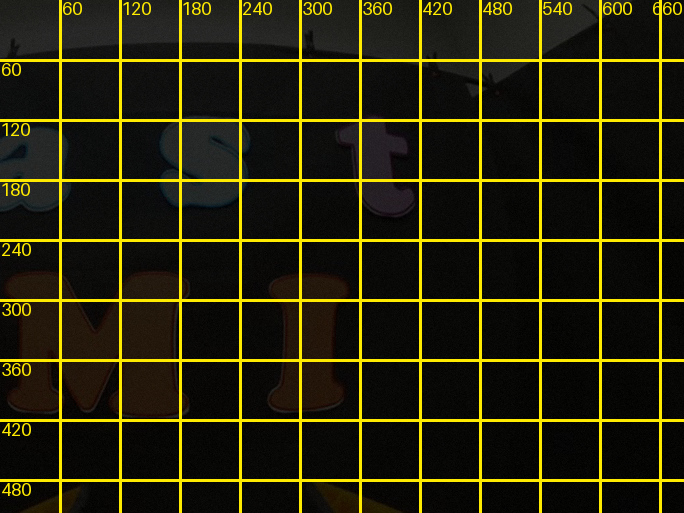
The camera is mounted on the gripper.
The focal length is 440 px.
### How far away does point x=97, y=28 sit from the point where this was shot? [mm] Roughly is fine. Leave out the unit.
888

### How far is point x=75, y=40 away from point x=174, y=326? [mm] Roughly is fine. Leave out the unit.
914

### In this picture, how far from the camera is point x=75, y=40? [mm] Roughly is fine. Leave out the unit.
856

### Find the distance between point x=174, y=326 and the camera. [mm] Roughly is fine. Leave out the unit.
710

